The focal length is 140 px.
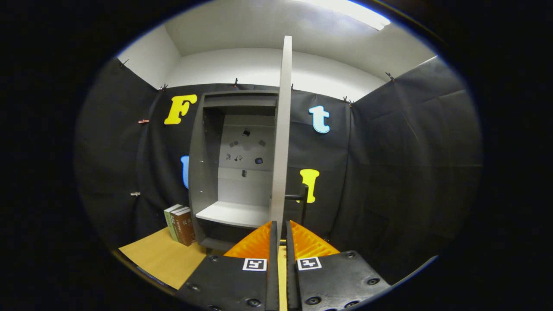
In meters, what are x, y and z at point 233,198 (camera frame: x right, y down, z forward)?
(-0.286, 0.262, 0.796)

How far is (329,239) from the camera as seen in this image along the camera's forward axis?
1.144 m

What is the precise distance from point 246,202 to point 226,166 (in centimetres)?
27.4

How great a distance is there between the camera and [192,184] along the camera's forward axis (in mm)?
509

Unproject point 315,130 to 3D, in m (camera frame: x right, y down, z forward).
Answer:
(0.285, -0.288, 1.099)

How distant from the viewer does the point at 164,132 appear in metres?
0.828

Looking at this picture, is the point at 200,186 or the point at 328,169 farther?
the point at 328,169

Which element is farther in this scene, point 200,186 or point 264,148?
point 264,148

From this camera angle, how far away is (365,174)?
3.072ft

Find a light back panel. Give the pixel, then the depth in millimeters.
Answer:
(246, 151), 805 millimeters

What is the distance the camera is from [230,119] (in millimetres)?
798

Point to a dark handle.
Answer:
[304, 198]

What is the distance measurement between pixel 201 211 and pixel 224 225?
259 mm

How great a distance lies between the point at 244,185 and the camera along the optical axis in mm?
800

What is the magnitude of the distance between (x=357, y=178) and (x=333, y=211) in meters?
0.405

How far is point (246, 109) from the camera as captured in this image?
2.112 feet

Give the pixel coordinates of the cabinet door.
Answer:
(281, 134)

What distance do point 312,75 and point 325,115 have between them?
1.740ft

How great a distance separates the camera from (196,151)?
0.527 meters
